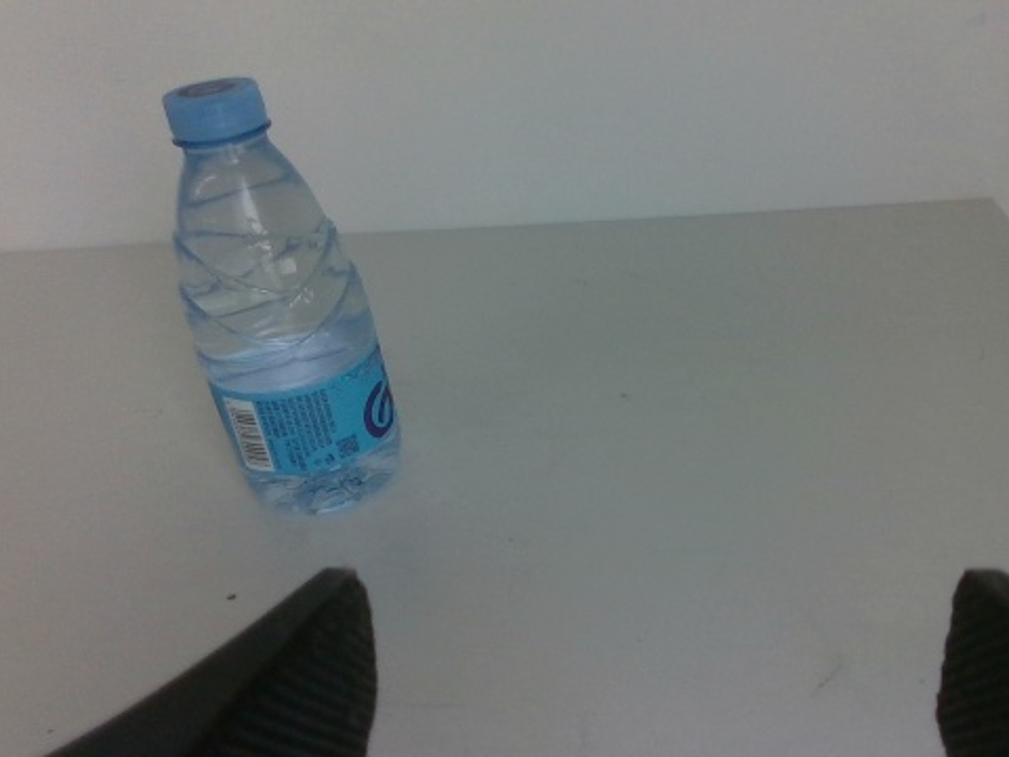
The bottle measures 6.2 centimeters across.
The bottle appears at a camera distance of 33.7 centimeters.
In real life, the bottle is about 16.7 centimeters long.
